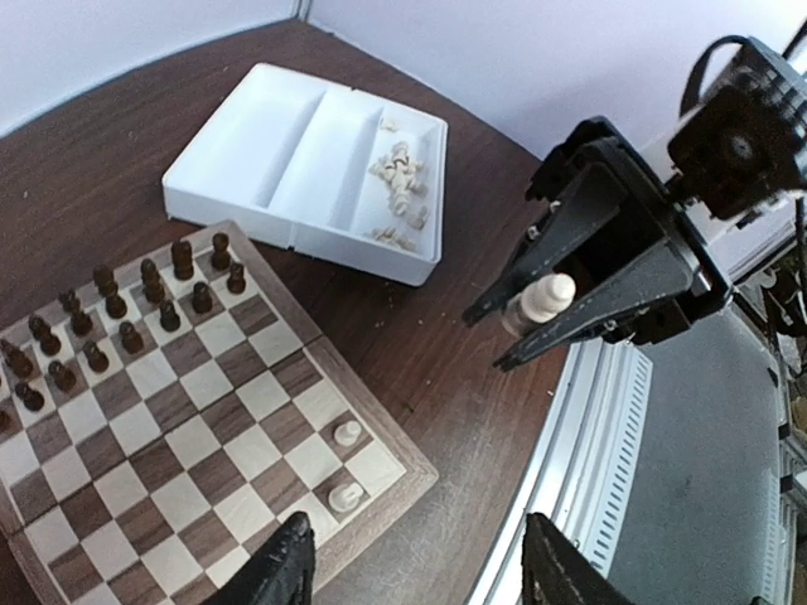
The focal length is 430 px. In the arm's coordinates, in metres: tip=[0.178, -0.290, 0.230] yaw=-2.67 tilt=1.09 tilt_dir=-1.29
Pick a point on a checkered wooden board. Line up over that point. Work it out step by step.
Checkered wooden board: pixel (149, 478)
Spot straight below the gripper: (315, 561)
Error right in the picture ≈ -0.120 m
Error up in the picture ≈ 0.033 m
Picture right, in the arm's axes = (cos(yaw), sin(yaw)) = (cos(-2.67), sin(-2.67)) = (-0.891, -0.454)
Picture up, in the arm's axes = (-sin(yaw), cos(yaw)) = (0.454, -0.891)
Move = error right × picture right + error up × picture up = -0.120 × (-0.891, -0.454) + 0.033 × (0.454, -0.891) = (0.122, 0.025) m
New position = tip + move = (0.178, -0.290) + (0.122, 0.025) = (0.300, -0.265) m
Distance to move = √(0.122² + 0.025²) = 0.125 m
Already lined up (within 0.02 m)? 0.125 ≥ 0.02, so no
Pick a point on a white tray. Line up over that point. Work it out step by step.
White tray: pixel (265, 169)
Spot straight below the gripper: (315, 561)
Error right in the picture ≈ -0.112 m
Error up in the picture ≈ 0.369 m
Picture right, in the arm's axes = (cos(yaw), sin(yaw)) = (cos(-2.67), sin(-2.67)) = (-0.891, -0.454)
Picture up, in the arm's axes = (-sin(yaw), cos(yaw)) = (0.454, -0.891)
Move = error right × picture right + error up × picture up = -0.112 × (-0.891, -0.454) + 0.369 × (0.454, -0.891) = (0.267, -0.278) m
New position = tip + move = (0.178, -0.290) + (0.267, -0.278) = (0.445, -0.568) m
Distance to move = √(0.267² + (-0.278)²) = 0.385 m
Already lined up (within 0.02 m)? 0.385 ≥ 0.02, so no
